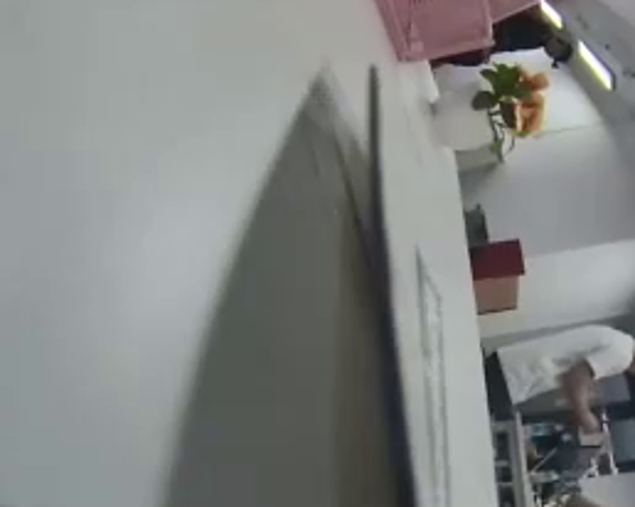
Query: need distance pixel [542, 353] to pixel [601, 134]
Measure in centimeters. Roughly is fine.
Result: 376 cm
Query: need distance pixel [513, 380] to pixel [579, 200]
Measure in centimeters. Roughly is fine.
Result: 283 cm
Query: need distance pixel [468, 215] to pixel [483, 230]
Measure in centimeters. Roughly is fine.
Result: 20 cm
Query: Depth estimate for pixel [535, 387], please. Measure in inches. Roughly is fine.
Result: 53 in
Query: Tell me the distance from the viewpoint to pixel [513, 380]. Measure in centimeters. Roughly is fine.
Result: 139 cm
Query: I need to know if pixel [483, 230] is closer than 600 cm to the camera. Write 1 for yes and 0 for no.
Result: 1
